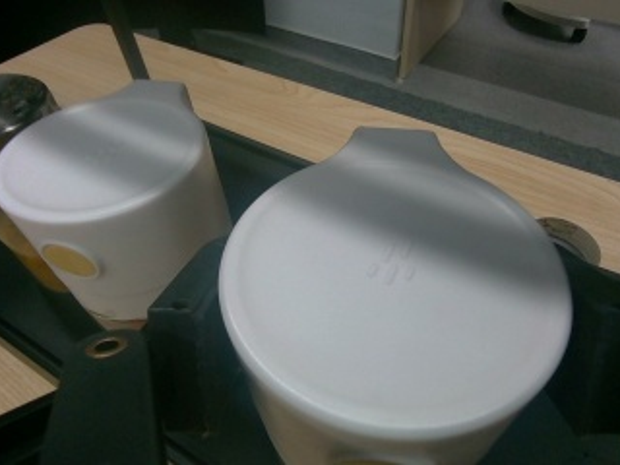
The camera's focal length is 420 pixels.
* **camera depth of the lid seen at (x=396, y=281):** 0.076 meters.
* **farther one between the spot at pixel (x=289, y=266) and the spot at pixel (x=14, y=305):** The spot at pixel (x=14, y=305).
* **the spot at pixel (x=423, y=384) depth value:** 0.063 meters.
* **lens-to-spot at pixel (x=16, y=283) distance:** 0.321 meters.
